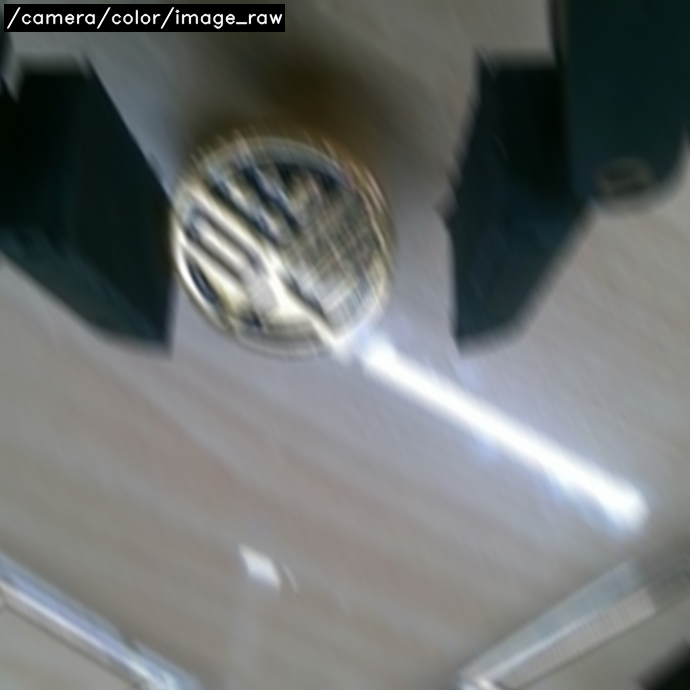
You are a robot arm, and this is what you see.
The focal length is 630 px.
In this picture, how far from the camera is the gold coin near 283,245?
0.093 m.
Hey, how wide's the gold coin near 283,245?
0.031 m.
